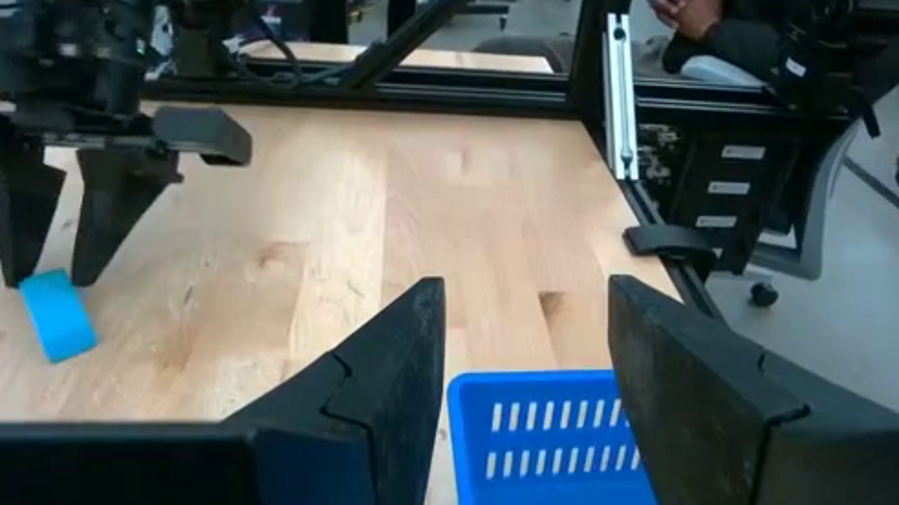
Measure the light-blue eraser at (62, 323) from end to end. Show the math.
Physical size: about 4.3 cm
Edge pixels: (42, 274), (75, 355)
Size in pixels = sqrt((75 - 42)^2 + (355 - 274)^2) = 87 px
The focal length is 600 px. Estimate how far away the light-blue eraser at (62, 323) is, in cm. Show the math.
Distance from the camera = focal length * physical size / size in pixels = 600 * 4.3 / 87 = 29.7 cm
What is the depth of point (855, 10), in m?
0.53
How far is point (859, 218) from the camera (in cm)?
196.8
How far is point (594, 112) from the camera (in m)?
0.55
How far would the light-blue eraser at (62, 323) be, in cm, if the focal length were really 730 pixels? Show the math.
Distance from the camera = focal length * physical size / size in pixels = 730 * 4.3 / 87 = 36.1 cm
